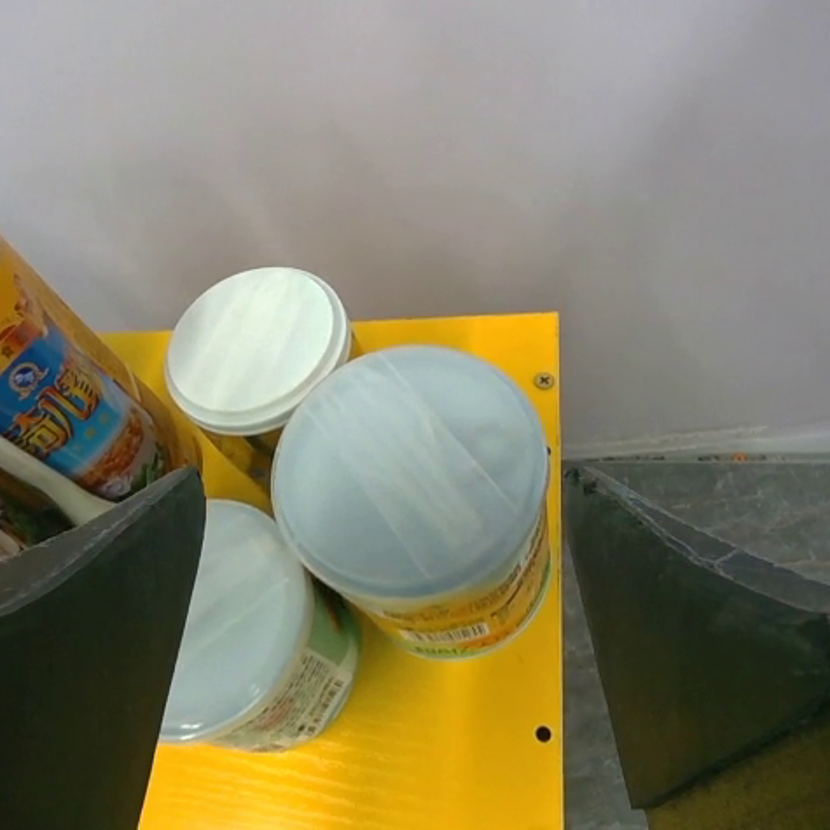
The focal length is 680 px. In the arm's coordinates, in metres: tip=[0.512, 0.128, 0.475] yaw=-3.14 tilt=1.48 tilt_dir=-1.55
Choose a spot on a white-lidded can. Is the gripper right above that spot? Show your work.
White-lidded can: at (264, 668)
Spot straight below the gripper: (406, 540)
Gap right in the picture ≈ -0.042 m
Gap up in the picture ≈ -0.025 m
Picture right, in the arm's axes = (cos(yaw), sin(yaw)) = (cos(-3.14), sin(-3.14)) = (-1.000, -0.002)
Picture up, in the arm's axes = (-sin(yaw), cos(yaw)) = (0.002, -1.000)
Move = gap right * picture right + gap up * picture up = -0.042 * (-1.000, -0.002) + (-0.025) * (0.002, -1.000) = (0.042, 0.025) m
New position = tip + move = (0.512, 0.128) + (0.042, 0.025) = (0.554, 0.153) m
Distance to move = sqrt(0.042^2 + 0.025^2) = 0.049 m
Lined up (within 0.02 m)? 0.049 >= 0.02, so no
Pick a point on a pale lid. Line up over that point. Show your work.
Pale lid: at (409, 479)
Spot straight below the gripper: (406, 540)
Gap right in the picture ≈ 0.001 m
Gap up in the picture ≈ 0.017 m
Picture right, in the arm's axes = (cos(yaw), sin(yaw)) = (cos(-3.14), sin(-3.14)) = (-1.000, -0.002)
Picture up, in the arm's axes = (-sin(yaw), cos(yaw)) = (0.002, -1.000)
Move = gap right * picture right + gap up * picture up = 0.001 * (-1.000, -0.002) + 0.017 * (0.002, -1.000) = (-0.001, -0.017) m
New position = tip + move = (0.512, 0.128) + (-0.001, -0.017) = (0.511, 0.111) m
Distance to move = sqrt((-0.001)^2 + (-0.017)^2) = 0.017 m
Lined up before moving (within 0.02 m)? 0.017 < 0.02, so yes
